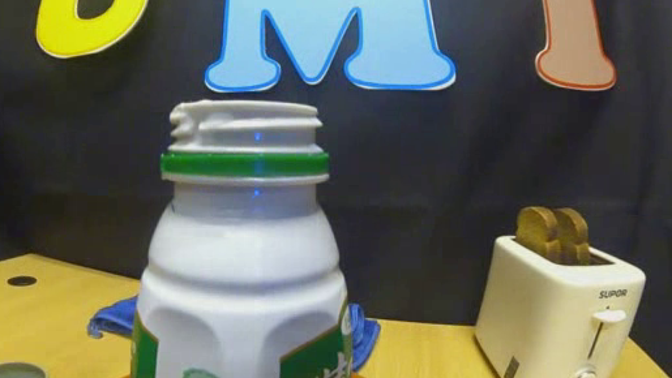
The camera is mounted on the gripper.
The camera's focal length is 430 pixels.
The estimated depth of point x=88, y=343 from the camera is 41.6 cm.
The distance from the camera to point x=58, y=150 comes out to 63.6 cm.
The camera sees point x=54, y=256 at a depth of 68.2 cm.
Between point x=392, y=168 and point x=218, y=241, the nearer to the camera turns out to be point x=218, y=241.
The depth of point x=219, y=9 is 56.4 cm.
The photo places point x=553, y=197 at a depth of 54.3 cm.
